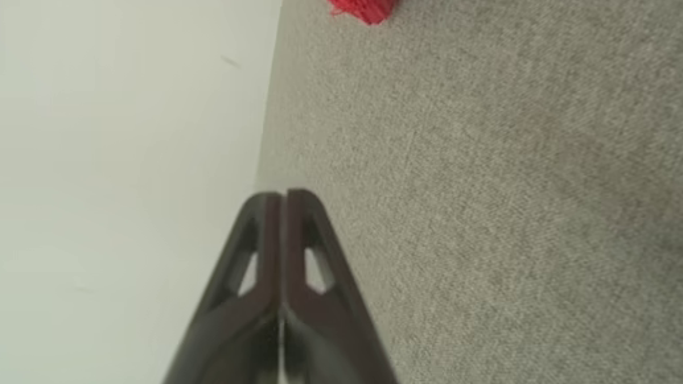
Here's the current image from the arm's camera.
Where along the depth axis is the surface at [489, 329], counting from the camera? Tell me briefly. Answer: Roughly 20.3cm.
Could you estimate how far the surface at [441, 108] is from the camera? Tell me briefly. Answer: Maybe 23.1cm.
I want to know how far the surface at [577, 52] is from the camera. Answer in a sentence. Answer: Its depth is about 16.8cm.
